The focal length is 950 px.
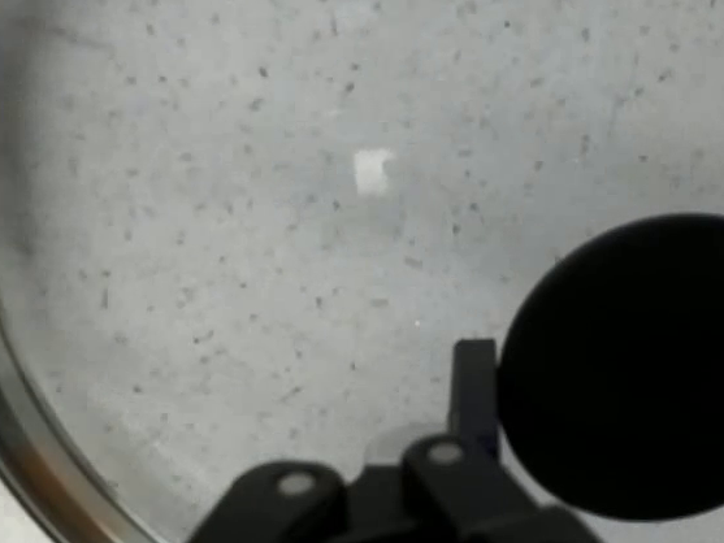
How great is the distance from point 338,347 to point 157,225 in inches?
2.11

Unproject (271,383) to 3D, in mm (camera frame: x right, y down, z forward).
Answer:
(-23, 29, 253)

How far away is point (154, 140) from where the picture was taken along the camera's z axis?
0.225 m

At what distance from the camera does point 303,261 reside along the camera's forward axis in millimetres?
238

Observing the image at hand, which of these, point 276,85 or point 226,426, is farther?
point 226,426

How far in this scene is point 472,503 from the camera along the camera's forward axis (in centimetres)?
11.1

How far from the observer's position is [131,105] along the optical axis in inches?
8.73

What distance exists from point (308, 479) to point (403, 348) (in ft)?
0.434

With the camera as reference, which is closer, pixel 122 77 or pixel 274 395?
pixel 122 77

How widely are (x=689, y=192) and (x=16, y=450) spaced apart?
16.8cm

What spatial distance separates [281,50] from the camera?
0.709 ft

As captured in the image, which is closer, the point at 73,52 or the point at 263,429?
the point at 73,52

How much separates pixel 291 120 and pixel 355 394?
0.076 metres

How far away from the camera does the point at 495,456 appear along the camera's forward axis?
130mm

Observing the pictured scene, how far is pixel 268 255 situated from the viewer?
237 mm

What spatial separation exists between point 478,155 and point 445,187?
1.1 centimetres

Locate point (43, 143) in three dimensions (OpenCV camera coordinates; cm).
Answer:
(-7.0, -2.8, 22.6)

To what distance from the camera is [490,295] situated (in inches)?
9.53

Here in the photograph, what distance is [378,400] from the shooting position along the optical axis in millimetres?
256

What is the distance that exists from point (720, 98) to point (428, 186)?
7.3 cm

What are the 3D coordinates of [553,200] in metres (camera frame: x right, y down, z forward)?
(0.047, -0.018, 0.231)
